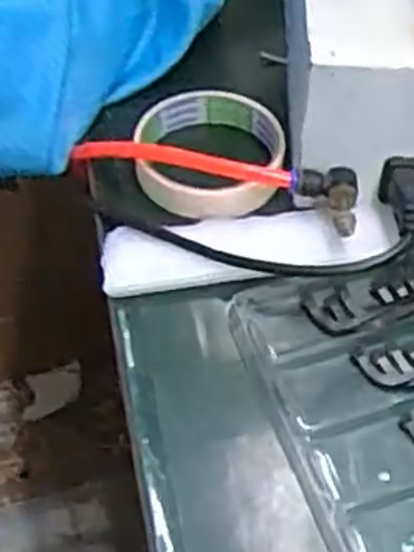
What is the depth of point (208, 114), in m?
0.506
